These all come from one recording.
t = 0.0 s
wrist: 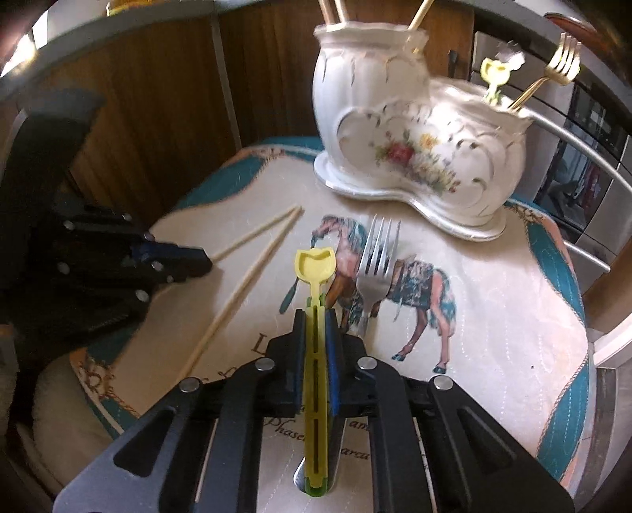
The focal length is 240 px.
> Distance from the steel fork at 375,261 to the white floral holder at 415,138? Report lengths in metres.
0.091
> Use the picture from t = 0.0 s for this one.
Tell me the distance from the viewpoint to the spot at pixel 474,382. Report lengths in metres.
0.107
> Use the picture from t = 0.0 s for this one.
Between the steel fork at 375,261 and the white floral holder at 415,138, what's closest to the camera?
white floral holder
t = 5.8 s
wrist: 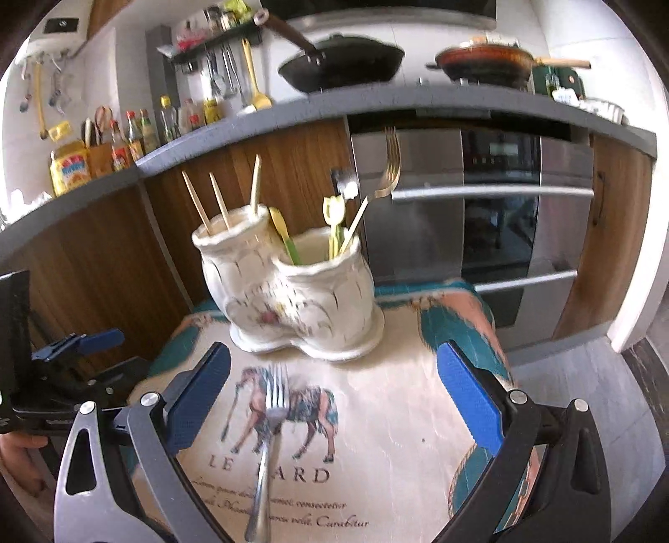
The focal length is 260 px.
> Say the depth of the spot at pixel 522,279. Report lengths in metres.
0.459
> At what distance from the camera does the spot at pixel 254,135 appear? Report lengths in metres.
0.400
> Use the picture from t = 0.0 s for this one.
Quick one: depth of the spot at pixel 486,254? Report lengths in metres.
0.165
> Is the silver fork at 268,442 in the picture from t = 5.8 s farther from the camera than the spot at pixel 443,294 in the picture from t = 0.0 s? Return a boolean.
true
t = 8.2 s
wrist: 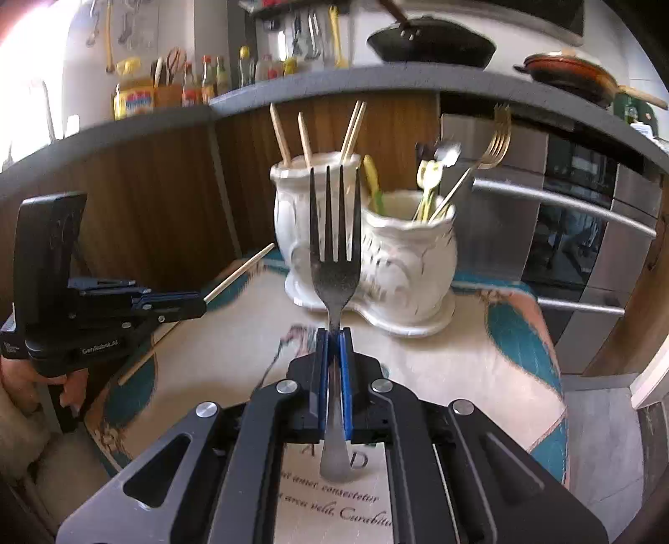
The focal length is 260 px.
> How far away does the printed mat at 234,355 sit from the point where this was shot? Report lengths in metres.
0.233
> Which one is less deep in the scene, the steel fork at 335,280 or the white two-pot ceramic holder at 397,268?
steel fork
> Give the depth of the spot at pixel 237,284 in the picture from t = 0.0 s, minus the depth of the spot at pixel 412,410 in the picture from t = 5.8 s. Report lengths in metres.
-0.027
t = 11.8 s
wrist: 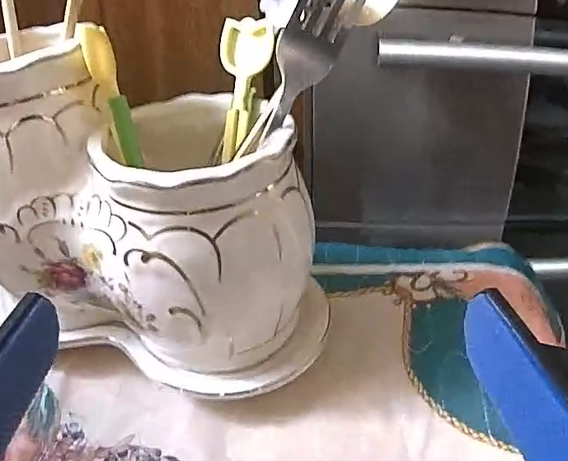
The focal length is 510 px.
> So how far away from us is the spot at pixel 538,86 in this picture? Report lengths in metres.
0.409
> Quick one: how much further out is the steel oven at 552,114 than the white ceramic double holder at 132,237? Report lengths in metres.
0.250
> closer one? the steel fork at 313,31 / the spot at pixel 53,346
spot at pixel 53,346
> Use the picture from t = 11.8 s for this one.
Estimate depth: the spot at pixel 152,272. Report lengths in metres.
0.174
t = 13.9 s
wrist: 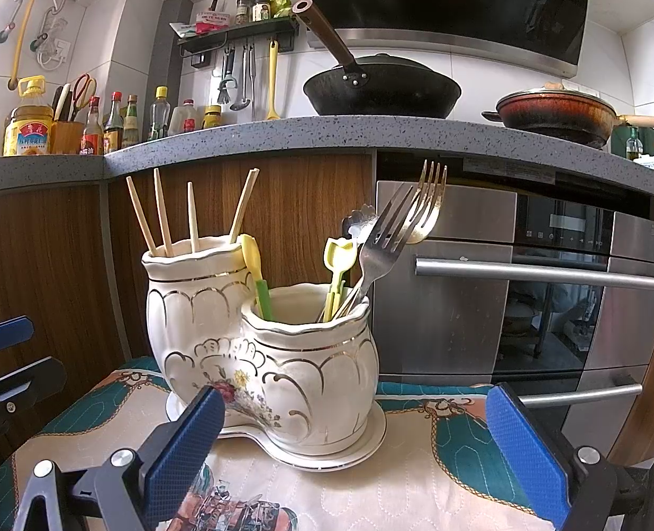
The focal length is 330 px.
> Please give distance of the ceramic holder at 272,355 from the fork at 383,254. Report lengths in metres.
0.091
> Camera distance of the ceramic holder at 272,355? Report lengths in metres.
0.175
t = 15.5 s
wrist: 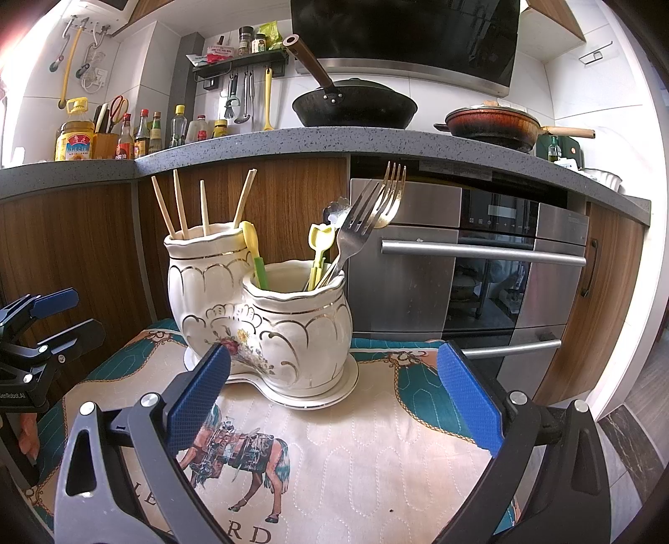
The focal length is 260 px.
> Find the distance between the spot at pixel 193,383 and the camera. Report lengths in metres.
0.075
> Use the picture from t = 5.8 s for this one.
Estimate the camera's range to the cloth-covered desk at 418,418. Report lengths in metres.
0.184
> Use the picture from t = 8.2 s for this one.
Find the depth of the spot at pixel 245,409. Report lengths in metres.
0.067
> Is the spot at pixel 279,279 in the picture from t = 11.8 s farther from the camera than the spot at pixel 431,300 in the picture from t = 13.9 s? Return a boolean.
false
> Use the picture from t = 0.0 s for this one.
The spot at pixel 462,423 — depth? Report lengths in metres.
0.051
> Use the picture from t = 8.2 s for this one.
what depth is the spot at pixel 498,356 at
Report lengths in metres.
0.194
